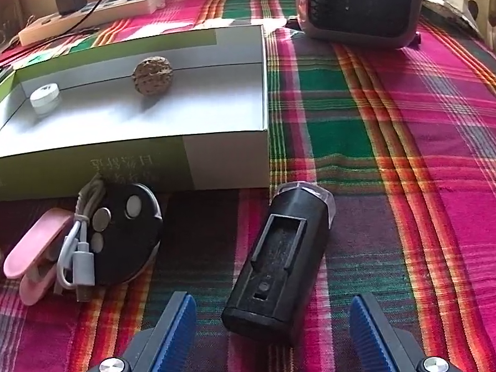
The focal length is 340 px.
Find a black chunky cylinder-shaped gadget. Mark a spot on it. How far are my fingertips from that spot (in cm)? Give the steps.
Where the fingertips would meet: at (272, 307), depth ≈ 12.9 cm
Black chunky cylinder-shaped gadget: at (278, 263), depth ≈ 12.4 cm
Ahead = object depth - fingertip depth = 12.4 - 12.9 = -0.5 cm
Right of the fingertips ≈ 0.2 cm
Down from the fingertips ≈ -1.8 cm
Straight-line distance = sqrt(ahead^2 + right^2 + down^2) = sqrt((-0.5)^2 + 0.2^2 + (-1.8)^2) = 1.9 cm
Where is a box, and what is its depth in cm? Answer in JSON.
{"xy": [95, 166], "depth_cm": 15.5}
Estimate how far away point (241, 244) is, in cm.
15.3
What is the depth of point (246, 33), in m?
0.24
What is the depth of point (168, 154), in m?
0.15
